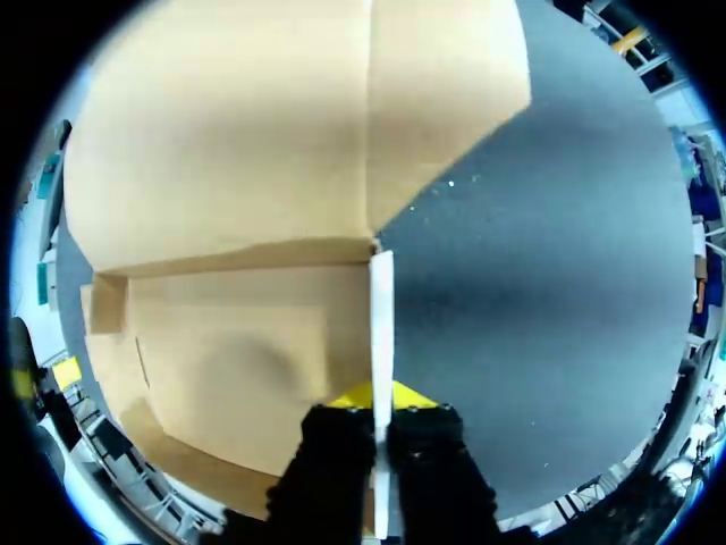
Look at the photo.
Guess how far point [542, 156] is from the lens. Answer in centimetres. Round it.
Answer: 10
Depth to point [473, 427], please. Answer in centimetres. Round it.
Answer: 11
What distance separates point [360, 327] from the camera? Answer in centimetres. Round it.
Answer: 10
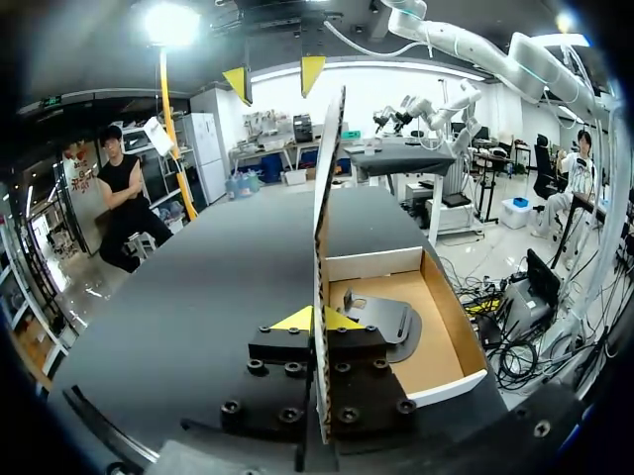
Guess how far point [415, 90] is from the lens. Answer in centimetres. Round it.
Answer: 367
Depth to point [355, 230], please. Answer in centimetres. Round it.
Answer: 42
What distance separates point [392, 69] from the camera? Answer in centimetres. Round it.
Answer: 351
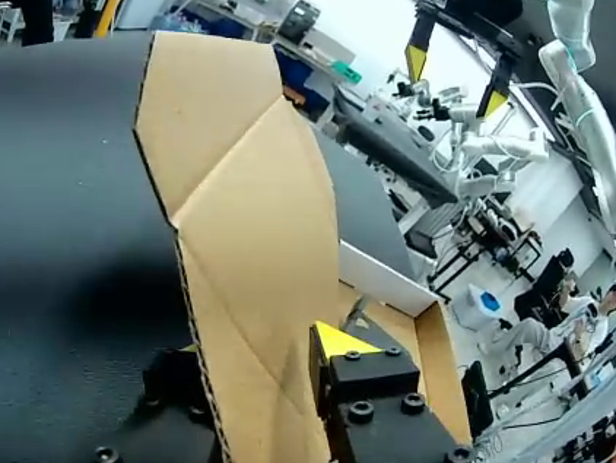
Guess how far point [69, 297] is from the lens. Answer in centimetres. Round it.
Answer: 13
Depth to point [51, 228], please. Answer in centimetres. Round it.
Answer: 15
What distance separates point [63, 224] from the camera? Answer in centimetres. Round it.
Answer: 16
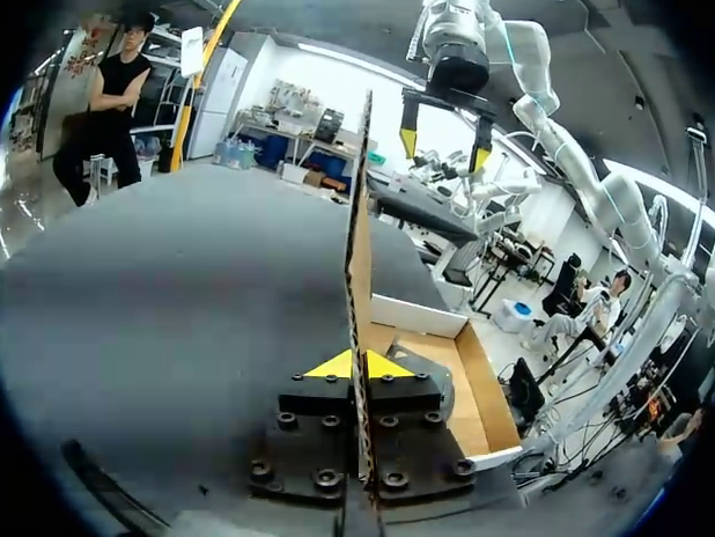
Guess how far point [213, 365] is from the lens. Answer in centimetres. Round it.
Answer: 16
Depth to point [197, 146], please. Answer in centimetres. Round it.
Answer: 291
What distance separates point [376, 116] from the camera? Answer in centimetres. Round it.
Answer: 404
